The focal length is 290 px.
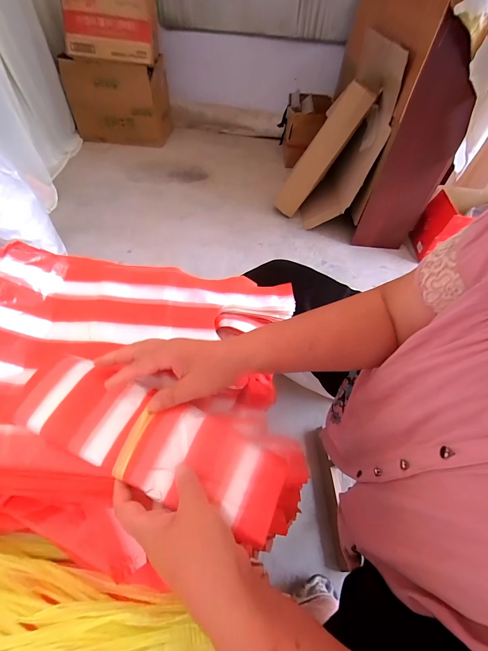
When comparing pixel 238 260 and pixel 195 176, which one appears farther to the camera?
pixel 195 176

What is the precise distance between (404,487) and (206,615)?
0.222 meters

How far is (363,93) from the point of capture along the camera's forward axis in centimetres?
115.7

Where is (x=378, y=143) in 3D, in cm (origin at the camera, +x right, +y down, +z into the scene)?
(53.2, -71.9, 114.4)

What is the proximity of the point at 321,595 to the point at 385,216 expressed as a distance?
136.6 cm

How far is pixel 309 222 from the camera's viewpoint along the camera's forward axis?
1.470m

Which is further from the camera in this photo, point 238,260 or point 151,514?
point 238,260

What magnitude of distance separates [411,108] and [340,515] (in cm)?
123.2

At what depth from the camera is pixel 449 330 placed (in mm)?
264

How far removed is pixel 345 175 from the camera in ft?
4.553

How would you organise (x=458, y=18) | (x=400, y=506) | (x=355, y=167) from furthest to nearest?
(x=355, y=167) > (x=458, y=18) > (x=400, y=506)

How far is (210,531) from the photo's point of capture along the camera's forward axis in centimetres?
24.0

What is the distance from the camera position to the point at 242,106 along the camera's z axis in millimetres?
2092

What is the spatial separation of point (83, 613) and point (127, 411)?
182mm

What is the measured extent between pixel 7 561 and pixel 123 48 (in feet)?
7.319

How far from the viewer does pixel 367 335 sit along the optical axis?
36.0 centimetres

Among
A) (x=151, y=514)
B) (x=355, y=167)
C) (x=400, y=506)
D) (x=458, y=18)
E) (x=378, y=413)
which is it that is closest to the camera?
(x=151, y=514)

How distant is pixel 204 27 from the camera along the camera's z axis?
1.905 m

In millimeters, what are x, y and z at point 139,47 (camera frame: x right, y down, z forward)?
(-589, -1569, 1639)

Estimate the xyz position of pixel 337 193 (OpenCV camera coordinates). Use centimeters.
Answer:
(45.3, -64.0, 140.2)

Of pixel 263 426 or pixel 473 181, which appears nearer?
pixel 263 426

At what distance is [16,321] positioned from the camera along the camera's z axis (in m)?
0.405

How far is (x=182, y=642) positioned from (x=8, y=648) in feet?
0.484
